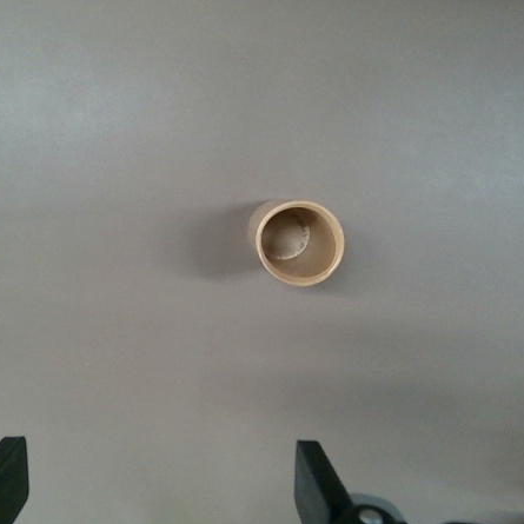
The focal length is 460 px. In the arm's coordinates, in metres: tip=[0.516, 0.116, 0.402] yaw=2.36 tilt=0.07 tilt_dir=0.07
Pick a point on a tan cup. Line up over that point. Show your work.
Tan cup: at (296, 236)
Where the gripper would land: (199, 277)
Offset right in the image ≈ 0.115 m
Offset up in the image ≈ 0.051 m
Image right, in the arm's axes = (cos(yaw), sin(yaw)) = (cos(2.36), sin(2.36)) = (-0.710, 0.704)
Image up, in the arm's axes = (-sin(yaw), cos(yaw)) = (-0.704, -0.710)
Move = offset right · image right + offset up · image up = 0.115 · (-0.710, 0.704) + 0.051 · (-0.704, -0.710) = (-0.118, 0.045) m
Target = tip + move = (0.516, 0.116) + (-0.118, 0.045) = (0.398, 0.161) m
Distance to move = √((-0.118)² + 0.045²) = 0.126 m
Lined up before the move (within 0.02 m)? 0.126 ≥ 0.02, so no
